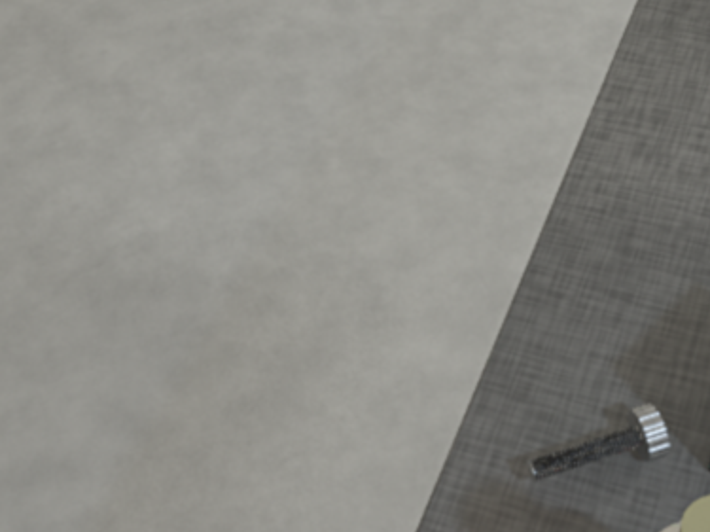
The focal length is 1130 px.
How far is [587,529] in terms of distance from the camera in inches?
22.04

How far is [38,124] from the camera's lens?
179.4 cm

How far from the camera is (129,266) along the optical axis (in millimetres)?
1576

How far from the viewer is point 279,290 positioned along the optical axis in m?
1.51

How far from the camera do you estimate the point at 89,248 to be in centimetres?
160.7

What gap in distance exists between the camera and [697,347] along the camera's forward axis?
0.62 meters

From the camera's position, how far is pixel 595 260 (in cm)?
67.5

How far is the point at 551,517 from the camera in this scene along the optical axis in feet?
1.86
